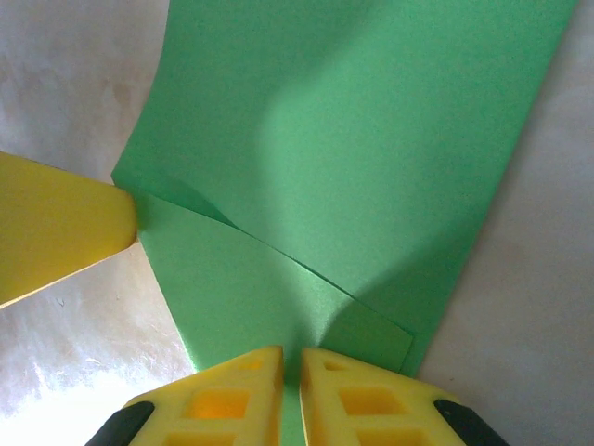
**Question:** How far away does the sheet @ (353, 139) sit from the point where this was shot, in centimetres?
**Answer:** 7.8 cm.

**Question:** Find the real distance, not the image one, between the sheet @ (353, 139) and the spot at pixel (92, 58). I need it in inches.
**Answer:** 4.2 in.

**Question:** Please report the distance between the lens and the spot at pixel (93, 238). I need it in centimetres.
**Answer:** 8.7 cm.

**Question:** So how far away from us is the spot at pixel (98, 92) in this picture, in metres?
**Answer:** 0.129 m.

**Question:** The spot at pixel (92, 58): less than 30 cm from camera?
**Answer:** Yes.

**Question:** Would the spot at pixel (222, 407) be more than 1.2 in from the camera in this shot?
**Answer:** Yes.

